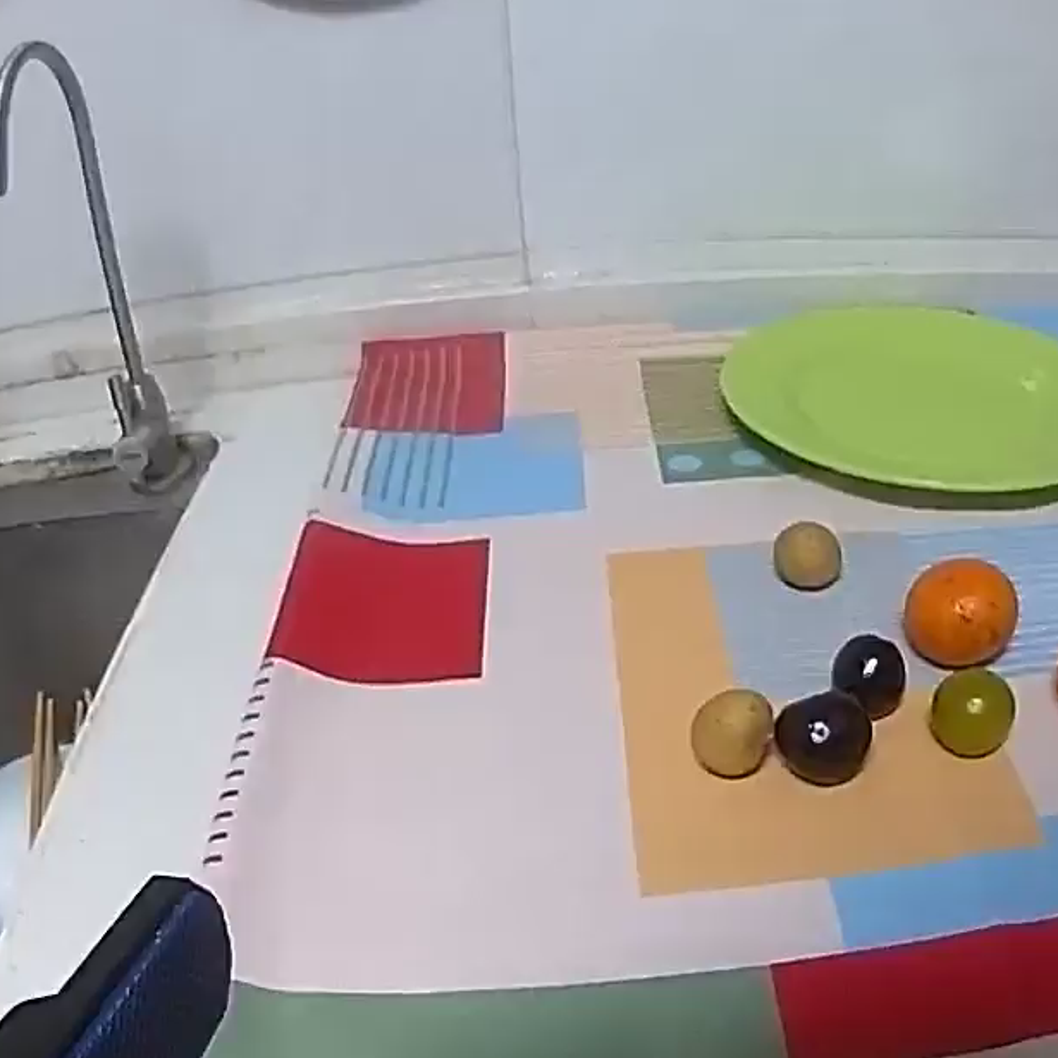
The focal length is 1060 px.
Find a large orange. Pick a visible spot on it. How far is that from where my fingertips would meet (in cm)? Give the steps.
Where the fingertips would meet: pixel (663, 861), depth ≈ 13.1 cm
Large orange: pixel (959, 609), depth ≈ 36.2 cm
Ahead = object depth − fingertip depth = 36.2 − 13.1 = 23.1 cm
Right of the fingertips ≈ 10.3 cm
Down from the fingertips ≈ -2.7 cm
Total distance = √(ahead² + right² + down²) = √(23.1² + 10.3² + (-2.7)²) = 25.4 cm
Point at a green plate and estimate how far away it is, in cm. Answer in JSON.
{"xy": [883, 393], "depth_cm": 55.9}
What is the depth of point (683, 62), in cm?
54.6
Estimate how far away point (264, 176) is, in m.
0.56
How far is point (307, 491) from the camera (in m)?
0.50
